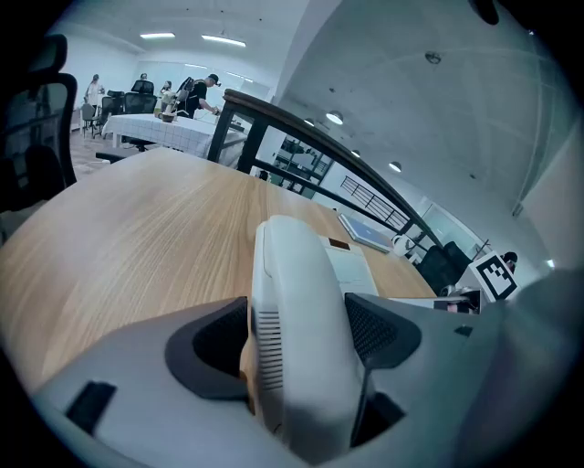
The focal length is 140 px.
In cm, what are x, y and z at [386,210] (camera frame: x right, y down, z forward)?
(406.7, -93.2, 536.5)

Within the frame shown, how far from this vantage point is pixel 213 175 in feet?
1.074

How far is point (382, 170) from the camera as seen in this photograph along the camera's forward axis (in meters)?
5.106

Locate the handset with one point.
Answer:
[297, 275]

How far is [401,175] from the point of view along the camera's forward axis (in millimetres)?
4481

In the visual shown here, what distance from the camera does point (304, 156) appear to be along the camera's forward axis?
19.457 feet

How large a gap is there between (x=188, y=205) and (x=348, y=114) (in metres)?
5.419

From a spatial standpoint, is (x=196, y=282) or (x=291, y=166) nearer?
(x=196, y=282)

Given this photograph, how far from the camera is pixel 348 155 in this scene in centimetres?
58.5

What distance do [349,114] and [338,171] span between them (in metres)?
2.901

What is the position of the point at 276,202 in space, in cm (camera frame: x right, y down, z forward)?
(-4.7, -8.0, 36.6)

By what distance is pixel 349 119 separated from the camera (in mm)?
3729

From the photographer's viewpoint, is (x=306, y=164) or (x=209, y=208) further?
(x=306, y=164)

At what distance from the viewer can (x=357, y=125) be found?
3.791 metres

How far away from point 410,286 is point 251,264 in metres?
0.499

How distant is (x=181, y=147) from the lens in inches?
29.12

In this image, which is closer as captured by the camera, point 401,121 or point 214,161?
point 214,161

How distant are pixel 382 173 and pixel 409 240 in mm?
6261
